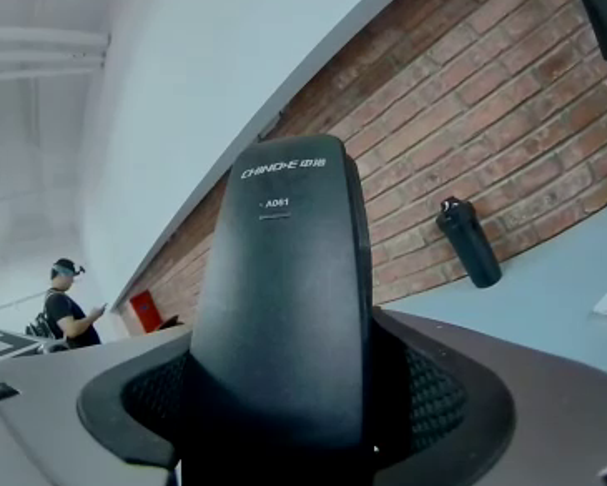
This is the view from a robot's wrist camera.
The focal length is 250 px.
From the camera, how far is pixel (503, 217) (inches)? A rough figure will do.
20 in
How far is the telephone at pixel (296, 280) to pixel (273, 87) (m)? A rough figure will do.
0.62 m
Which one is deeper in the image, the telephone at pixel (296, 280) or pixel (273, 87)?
pixel (273, 87)
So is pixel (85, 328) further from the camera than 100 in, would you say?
no
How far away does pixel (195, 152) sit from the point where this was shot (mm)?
816 mm
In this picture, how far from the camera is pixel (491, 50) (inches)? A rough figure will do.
14 in
